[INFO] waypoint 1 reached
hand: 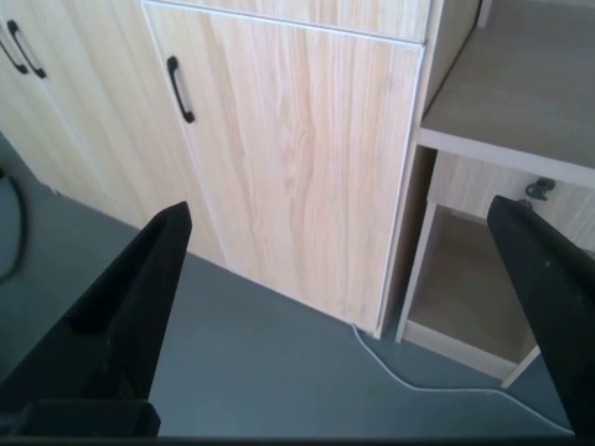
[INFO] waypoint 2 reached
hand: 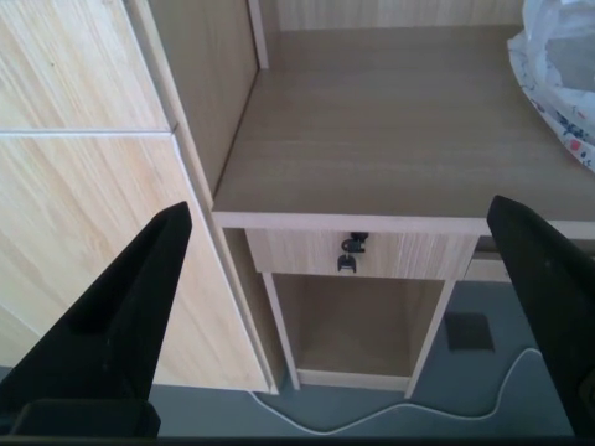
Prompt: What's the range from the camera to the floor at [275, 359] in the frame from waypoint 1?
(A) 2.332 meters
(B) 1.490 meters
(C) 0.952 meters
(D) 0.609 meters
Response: (C)

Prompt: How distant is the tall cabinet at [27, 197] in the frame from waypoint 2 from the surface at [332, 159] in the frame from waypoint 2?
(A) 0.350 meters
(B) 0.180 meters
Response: (A)

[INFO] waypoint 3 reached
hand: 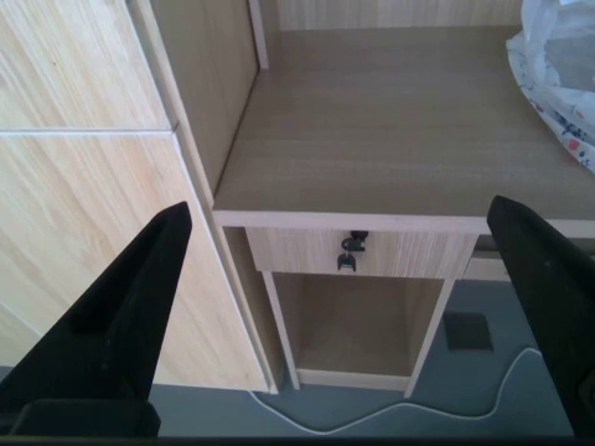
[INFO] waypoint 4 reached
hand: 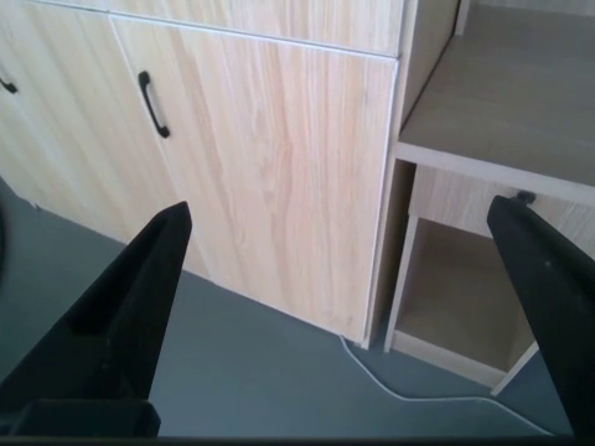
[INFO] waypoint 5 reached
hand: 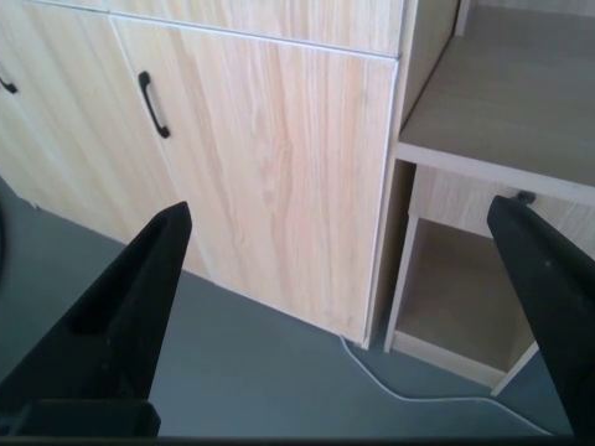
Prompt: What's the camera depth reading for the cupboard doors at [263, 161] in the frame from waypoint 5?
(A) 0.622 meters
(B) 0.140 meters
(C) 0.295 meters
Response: (A)

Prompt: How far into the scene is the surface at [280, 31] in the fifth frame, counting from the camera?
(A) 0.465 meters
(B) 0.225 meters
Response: (A)

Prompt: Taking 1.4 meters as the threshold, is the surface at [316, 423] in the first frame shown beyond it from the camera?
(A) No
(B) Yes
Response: (A)

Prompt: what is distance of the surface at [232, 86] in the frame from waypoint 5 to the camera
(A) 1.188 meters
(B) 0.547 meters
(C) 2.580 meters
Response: (B)

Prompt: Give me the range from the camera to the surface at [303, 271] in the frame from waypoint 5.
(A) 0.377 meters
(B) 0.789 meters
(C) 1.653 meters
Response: (B)

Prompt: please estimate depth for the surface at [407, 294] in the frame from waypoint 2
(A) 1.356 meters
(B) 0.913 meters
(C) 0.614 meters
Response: (B)

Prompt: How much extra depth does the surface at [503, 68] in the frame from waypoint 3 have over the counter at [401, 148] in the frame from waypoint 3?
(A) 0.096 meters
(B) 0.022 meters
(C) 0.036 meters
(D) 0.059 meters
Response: (A)

